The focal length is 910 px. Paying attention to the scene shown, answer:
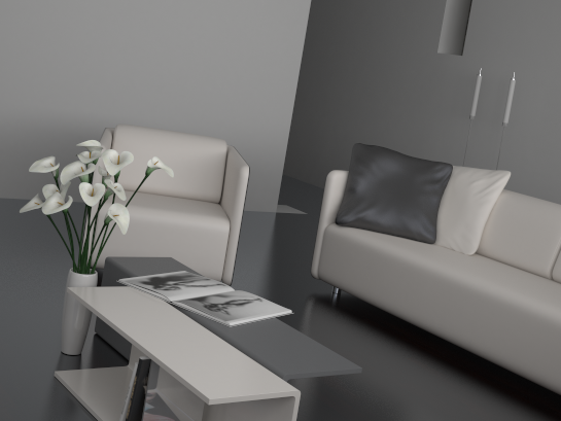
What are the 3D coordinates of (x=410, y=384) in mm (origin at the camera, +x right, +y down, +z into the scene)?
(522, 695, 3740)

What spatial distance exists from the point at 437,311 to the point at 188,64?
10.1 ft

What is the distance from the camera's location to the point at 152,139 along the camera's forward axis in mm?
5001

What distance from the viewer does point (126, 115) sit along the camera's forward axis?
20.9ft

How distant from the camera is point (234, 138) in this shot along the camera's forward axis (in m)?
6.89

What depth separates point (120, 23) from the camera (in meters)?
6.19

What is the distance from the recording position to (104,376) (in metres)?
3.24

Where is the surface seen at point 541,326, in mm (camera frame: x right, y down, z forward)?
(1070, 471, 3778)

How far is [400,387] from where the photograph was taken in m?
3.69

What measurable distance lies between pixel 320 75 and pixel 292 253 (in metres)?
3.79

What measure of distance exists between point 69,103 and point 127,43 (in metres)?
0.58

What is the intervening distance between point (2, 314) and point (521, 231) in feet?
8.28

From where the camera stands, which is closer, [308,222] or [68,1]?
[68,1]

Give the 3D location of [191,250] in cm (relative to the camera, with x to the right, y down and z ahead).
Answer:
(-43, 19, 448)

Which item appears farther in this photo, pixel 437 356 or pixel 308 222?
pixel 308 222

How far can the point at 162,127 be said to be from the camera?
655cm

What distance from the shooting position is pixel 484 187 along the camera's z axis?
4824mm

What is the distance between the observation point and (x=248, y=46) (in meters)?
6.78

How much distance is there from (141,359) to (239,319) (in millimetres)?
471

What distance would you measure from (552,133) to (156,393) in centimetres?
480

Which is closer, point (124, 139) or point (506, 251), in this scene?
point (506, 251)

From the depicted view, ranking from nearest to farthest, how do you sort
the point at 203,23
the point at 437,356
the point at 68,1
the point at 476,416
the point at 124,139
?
the point at 476,416 < the point at 437,356 < the point at 124,139 < the point at 68,1 < the point at 203,23

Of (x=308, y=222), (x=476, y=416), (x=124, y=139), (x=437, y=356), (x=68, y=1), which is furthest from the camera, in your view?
(x=308, y=222)
